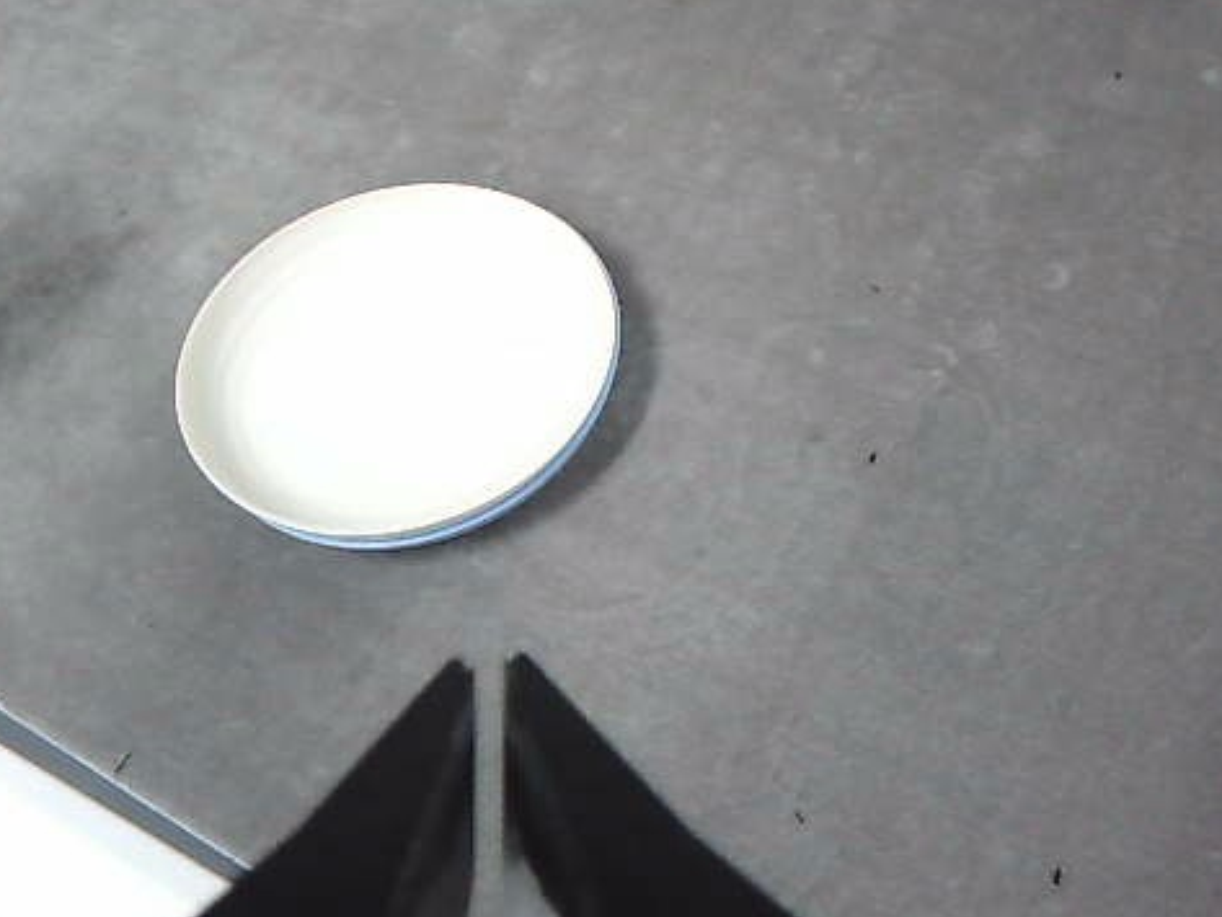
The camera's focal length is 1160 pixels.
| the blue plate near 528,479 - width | 211 millimetres. |
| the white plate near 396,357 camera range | 548 millimetres. |
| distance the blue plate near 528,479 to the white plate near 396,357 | 108 millimetres. |
